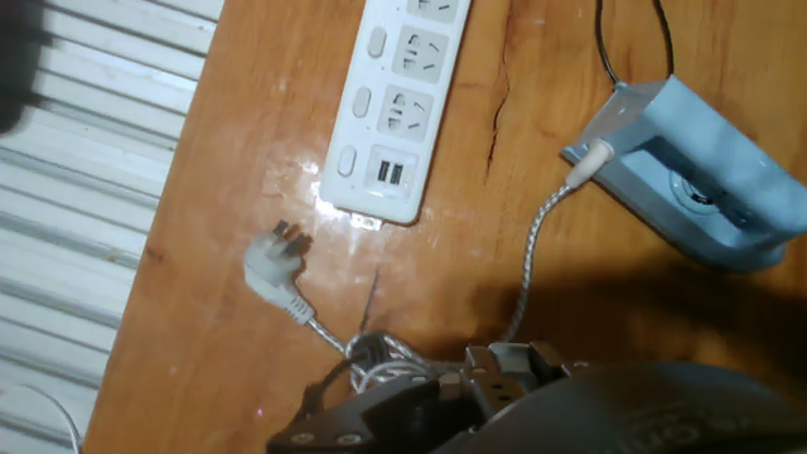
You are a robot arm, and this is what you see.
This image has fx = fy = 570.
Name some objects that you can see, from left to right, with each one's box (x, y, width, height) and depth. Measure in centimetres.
white power plug: [245, 221, 70, 104]; 35.7 cm
white power strip: [320, 0, 152, 224]; 36.4 cm
light blue electric iron: [562, 76, 245, 195]; 33.3 cm

